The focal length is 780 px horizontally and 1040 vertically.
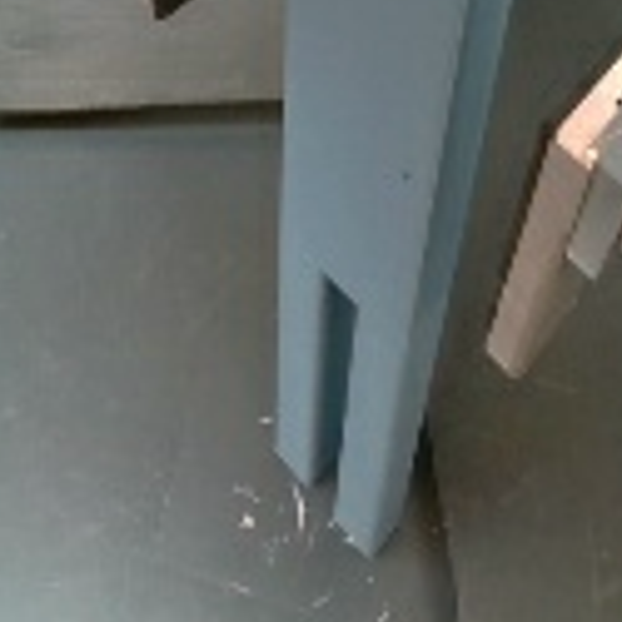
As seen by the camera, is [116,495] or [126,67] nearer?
[116,495]

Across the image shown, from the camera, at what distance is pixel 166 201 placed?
29.2cm

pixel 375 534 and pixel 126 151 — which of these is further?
pixel 126 151

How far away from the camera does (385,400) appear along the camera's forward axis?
184 mm

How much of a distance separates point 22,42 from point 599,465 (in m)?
0.24

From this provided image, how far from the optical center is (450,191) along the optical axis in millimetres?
147

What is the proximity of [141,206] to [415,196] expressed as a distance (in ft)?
0.55

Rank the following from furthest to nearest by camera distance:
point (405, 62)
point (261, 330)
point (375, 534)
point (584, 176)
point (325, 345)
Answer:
point (261, 330) > point (375, 534) > point (325, 345) > point (405, 62) > point (584, 176)

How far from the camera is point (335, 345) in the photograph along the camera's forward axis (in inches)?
8.02

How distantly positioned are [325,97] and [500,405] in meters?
0.10

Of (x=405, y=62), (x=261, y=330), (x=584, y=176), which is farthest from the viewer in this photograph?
(x=261, y=330)

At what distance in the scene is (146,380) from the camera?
9.98 inches

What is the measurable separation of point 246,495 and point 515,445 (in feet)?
0.26

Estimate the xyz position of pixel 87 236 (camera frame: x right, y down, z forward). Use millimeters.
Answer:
(-82, -21, 282)

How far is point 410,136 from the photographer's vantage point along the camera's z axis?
140 millimetres

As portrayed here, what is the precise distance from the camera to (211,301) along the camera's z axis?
10.64 inches

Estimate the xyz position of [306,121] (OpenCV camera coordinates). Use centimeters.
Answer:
(-0.1, -3.0, 16.1)

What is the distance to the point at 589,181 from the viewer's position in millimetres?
106

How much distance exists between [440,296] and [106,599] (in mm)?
117

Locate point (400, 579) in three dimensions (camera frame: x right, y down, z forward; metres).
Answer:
(0.025, 0.057, 0.225)

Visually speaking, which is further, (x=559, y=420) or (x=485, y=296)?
(x=485, y=296)

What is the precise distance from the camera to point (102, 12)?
299mm

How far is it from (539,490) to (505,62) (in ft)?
0.38
